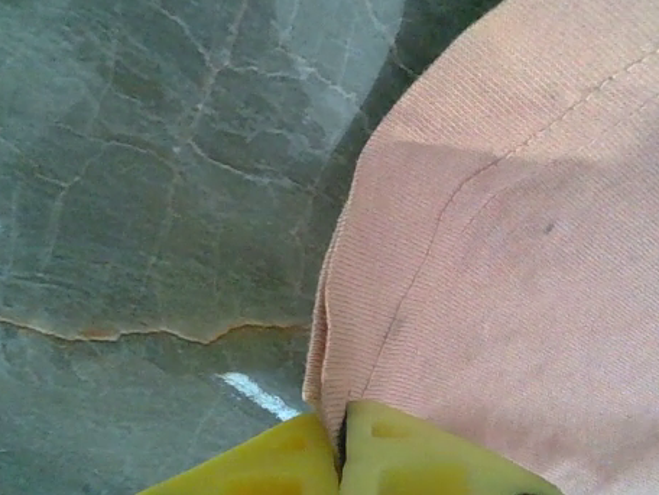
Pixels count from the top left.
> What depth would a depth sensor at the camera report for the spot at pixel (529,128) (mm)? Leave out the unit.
99
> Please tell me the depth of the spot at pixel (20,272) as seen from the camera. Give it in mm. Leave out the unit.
90
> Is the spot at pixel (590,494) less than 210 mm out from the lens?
Yes
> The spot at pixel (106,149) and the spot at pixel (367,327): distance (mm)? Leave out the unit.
53
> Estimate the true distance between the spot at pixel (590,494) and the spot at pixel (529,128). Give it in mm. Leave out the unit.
96
